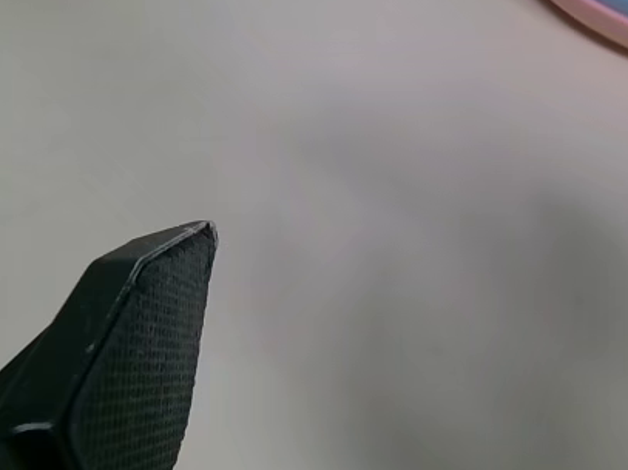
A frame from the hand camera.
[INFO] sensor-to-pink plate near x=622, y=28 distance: 19 centimetres.
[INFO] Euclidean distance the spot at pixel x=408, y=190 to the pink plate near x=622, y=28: 9 centimetres.
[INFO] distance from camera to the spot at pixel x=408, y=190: 19 centimetres.
